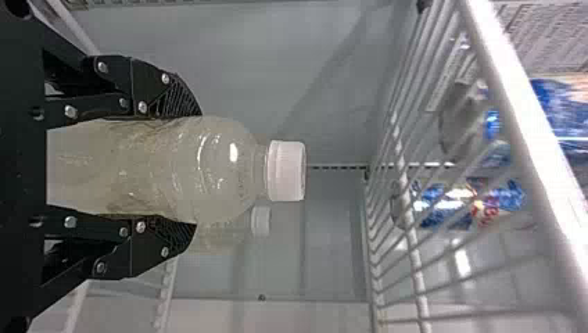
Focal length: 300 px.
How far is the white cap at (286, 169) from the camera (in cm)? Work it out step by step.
True size ≈ 2.9 cm
Edges: (286, 142), (286, 200)
Size in the image = 200 − 142 = 58 px
Distance = focal length × true size ÷ size in the image = 300 × 2.9 ÷ 58 = 15.0 cm
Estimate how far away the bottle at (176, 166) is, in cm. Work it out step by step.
True size ≈ 4.8 cm
Edges: (176, 120), (176, 219)
Size in the image = 219 − 120 = 99 px
Distance = focal length × true size ÷ size in the image = 300 × 4.8 ÷ 99 = 14.5 cm
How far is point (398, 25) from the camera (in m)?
0.247
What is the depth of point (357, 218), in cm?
46.5
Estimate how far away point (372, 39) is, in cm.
26.1
